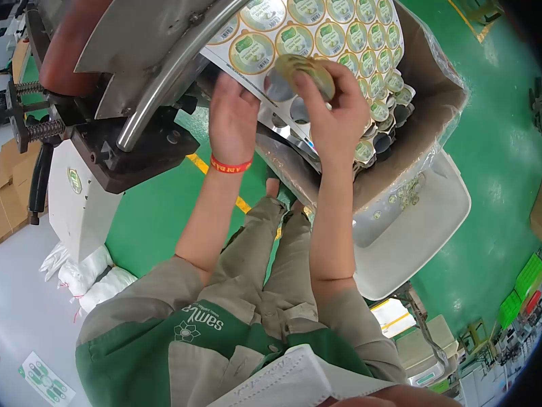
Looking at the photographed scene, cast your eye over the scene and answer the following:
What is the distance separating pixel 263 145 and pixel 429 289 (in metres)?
1.791

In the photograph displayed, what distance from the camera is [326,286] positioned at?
35.7cm

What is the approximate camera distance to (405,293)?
1131 mm

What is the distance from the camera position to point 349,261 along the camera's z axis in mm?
324

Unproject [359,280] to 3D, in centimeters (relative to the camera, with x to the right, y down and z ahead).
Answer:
(49.6, 41.9, 101.7)

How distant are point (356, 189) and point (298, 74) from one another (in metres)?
0.419

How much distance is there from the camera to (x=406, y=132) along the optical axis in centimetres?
50.6

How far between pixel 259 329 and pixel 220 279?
27.9 cm

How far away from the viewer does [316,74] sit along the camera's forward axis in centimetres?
17.7

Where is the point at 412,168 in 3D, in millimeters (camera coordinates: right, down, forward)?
(335, -80, 404)

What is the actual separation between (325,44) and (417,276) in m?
1.771

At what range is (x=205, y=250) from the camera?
0.318m

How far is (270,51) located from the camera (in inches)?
8.03

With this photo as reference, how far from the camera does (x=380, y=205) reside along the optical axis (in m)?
1.132

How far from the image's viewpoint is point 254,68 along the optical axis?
215 millimetres

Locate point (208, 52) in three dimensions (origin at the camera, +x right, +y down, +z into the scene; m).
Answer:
(-0.066, -0.172, 0.182)
